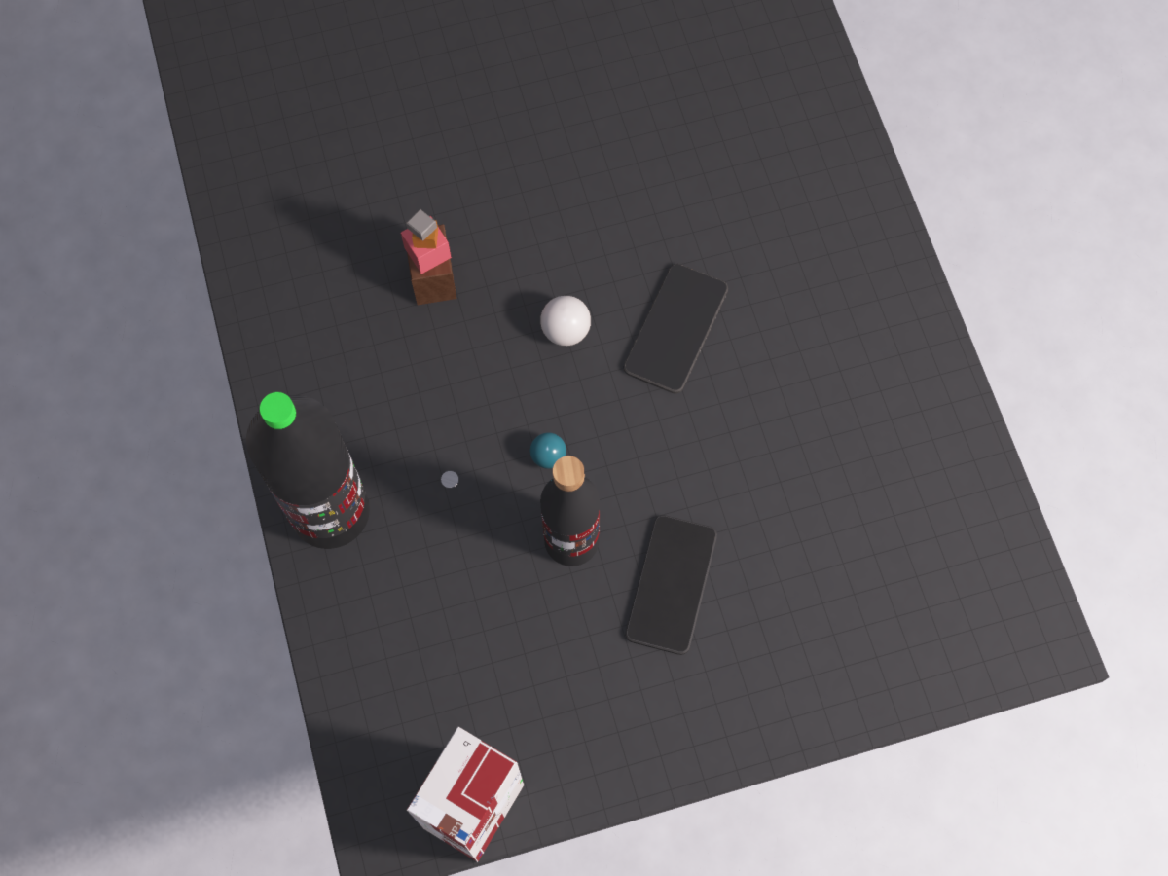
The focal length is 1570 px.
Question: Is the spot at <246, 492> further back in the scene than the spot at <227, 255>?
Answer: Yes

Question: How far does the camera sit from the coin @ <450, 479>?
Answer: 1.74 meters

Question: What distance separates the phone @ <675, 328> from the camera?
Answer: 1.79 meters

